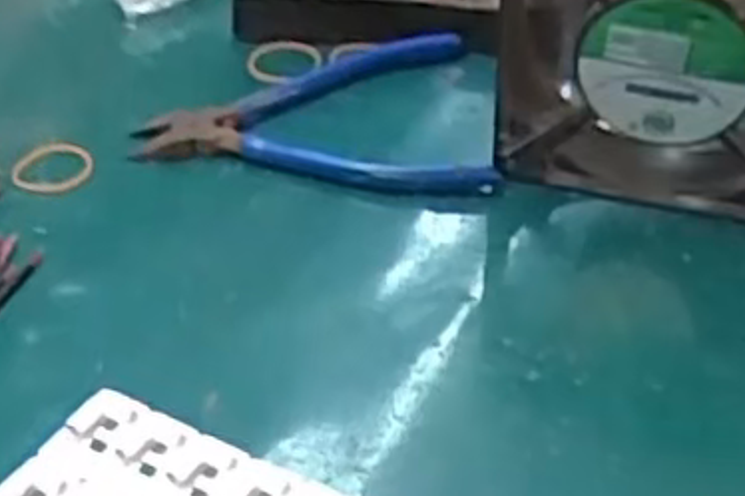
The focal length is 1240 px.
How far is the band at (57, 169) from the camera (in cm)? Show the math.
Edge pixels: (10, 171), (94, 171)
Actual size ~ 3.5 cm
Apparent size = 94 - 10 = 84 px
Distance = focal length * actual size / apparent size = 1240 * 3.5 / 84 = 51.7 cm
